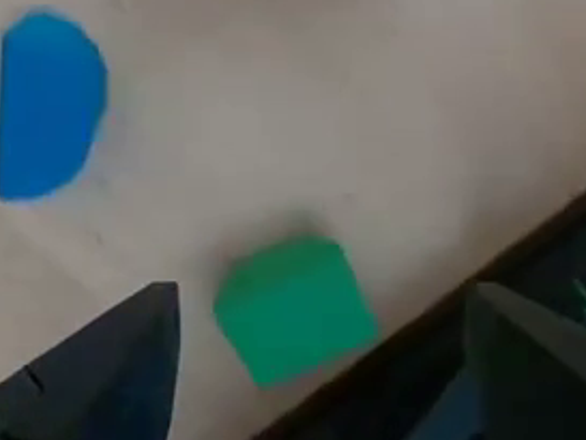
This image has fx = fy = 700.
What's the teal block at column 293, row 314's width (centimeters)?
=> 3.8 centimeters.
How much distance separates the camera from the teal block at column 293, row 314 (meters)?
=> 0.188 meters.
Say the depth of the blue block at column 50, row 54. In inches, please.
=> 5.9 inches.
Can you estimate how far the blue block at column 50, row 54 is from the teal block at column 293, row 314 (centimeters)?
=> 9.1 centimeters.
